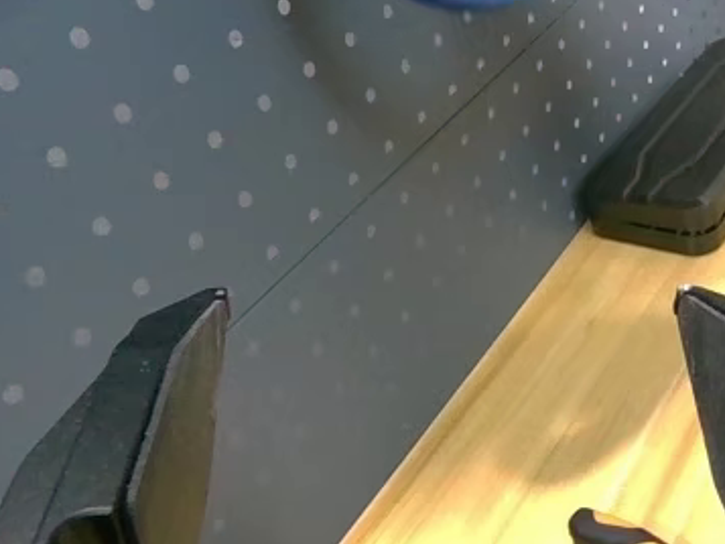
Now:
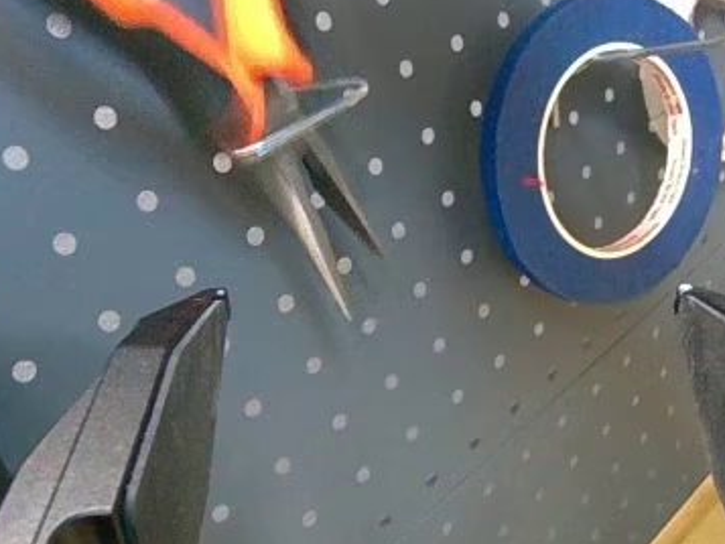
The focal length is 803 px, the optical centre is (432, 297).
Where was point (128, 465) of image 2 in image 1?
on the gripper
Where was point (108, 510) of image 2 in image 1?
on the gripper
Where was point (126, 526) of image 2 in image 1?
on the gripper
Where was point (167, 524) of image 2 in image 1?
on the gripper
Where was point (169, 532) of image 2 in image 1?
on the gripper
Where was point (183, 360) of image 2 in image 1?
on the gripper
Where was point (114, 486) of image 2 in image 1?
on the gripper
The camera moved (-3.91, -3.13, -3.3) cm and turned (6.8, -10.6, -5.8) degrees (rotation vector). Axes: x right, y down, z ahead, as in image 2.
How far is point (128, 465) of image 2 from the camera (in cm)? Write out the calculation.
Same point in image 1: it moves with the camera, so can't triangulate
Estimated depth ≈ 8.5 cm
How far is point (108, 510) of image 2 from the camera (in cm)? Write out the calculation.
Same point in image 1: it moves with the camera, so can't triangulate
Estimated depth ≈ 7.9 cm
